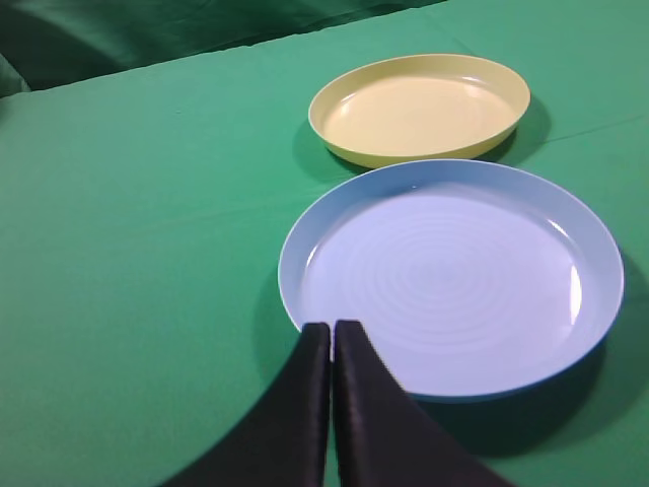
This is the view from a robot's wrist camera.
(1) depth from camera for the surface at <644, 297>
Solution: 28.8 cm
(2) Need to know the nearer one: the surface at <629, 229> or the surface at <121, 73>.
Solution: The surface at <629, 229>
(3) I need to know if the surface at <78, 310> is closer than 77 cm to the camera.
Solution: Yes
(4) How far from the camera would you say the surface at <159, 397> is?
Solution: 28.3 cm
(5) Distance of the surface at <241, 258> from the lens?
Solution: 36.3 cm
